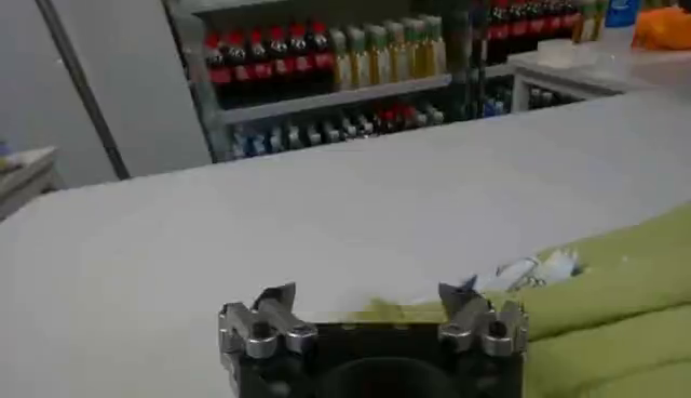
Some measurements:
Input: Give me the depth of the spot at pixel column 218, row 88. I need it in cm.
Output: 126.2 cm.
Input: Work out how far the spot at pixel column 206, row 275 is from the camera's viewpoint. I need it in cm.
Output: 36.8 cm.
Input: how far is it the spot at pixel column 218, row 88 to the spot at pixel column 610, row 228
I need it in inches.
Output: 48.7 in.
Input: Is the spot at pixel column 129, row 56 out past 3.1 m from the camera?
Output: Nope.
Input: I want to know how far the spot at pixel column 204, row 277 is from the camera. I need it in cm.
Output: 36.4 cm.
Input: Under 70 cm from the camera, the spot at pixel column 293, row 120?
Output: Nope.
